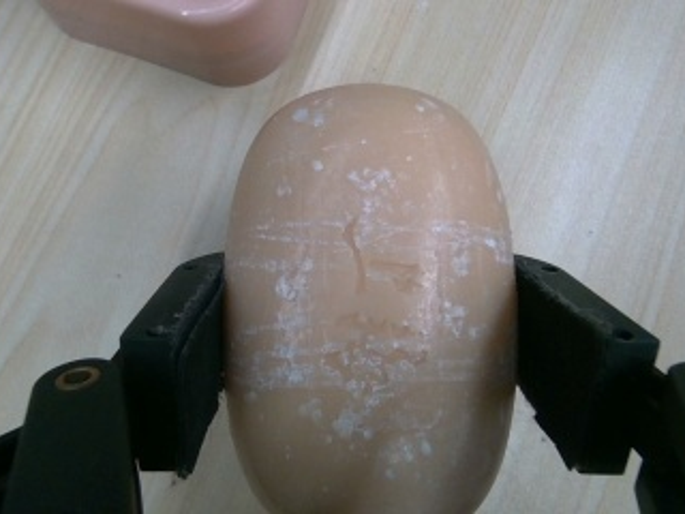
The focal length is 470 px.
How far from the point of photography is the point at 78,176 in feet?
0.48

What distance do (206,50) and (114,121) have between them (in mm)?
41

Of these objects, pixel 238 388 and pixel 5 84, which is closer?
pixel 238 388

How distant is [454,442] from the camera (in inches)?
2.95

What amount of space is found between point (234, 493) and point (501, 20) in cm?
17.3

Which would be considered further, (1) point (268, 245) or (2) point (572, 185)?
(2) point (572, 185)

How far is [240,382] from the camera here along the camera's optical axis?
79 millimetres

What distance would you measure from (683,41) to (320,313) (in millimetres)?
163

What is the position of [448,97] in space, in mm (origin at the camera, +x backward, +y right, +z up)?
(-152, 34, 52)

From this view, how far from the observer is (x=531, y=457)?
0.14 m

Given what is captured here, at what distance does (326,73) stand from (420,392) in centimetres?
11.4

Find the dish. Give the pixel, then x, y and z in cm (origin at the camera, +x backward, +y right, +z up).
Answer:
(178, 26), at (-12.5, -4.5, 6.3)

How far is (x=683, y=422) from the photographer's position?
0.197 feet

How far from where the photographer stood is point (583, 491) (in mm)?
142

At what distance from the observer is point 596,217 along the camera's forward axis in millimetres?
150

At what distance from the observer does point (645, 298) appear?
0.484 feet

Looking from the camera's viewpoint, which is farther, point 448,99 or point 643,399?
point 448,99

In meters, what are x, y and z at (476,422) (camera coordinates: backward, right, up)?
(-0.078, 0.022, -0.027)
